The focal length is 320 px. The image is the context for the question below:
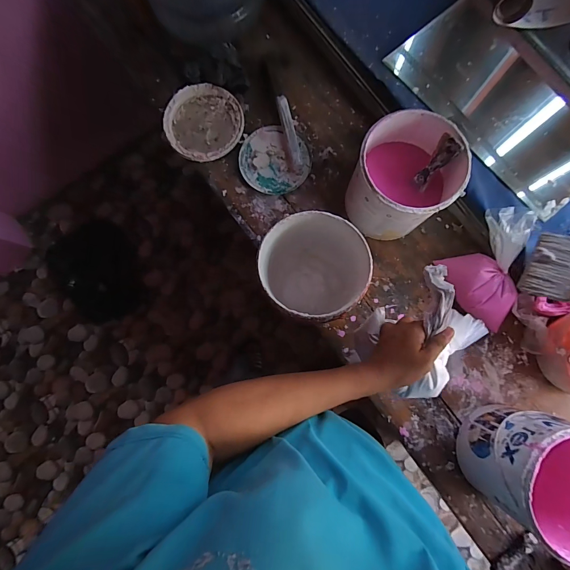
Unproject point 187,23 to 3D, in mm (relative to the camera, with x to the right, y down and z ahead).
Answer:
(-212, -570, 696)

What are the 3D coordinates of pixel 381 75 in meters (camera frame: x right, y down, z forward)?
(0.215, -0.465, 0.708)

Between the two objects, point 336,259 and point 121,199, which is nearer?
point 336,259

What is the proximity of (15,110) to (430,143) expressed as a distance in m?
1.572

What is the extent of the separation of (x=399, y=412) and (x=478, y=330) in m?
0.230

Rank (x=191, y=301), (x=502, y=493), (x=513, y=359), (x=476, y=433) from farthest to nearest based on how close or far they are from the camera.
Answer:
(x=191, y=301), (x=513, y=359), (x=476, y=433), (x=502, y=493)

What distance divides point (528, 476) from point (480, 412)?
18.6cm

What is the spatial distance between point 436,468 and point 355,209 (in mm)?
546

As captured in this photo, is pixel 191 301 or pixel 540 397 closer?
pixel 540 397

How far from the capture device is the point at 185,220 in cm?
158.1

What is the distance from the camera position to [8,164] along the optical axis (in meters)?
1.325

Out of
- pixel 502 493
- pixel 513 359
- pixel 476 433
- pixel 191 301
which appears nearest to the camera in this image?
pixel 502 493

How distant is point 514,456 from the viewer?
495 millimetres

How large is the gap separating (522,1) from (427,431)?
2.269ft

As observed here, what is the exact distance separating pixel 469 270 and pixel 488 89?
2.647 ft

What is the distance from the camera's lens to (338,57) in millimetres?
750

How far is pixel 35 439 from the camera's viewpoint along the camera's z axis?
4.768 ft

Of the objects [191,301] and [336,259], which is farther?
[191,301]

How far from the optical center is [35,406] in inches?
57.27

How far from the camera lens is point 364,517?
0.289 meters

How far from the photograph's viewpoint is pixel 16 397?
146.8cm

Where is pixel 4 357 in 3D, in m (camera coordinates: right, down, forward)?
(-1.320, 0.340, 1.502)

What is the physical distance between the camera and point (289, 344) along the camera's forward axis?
1.507m
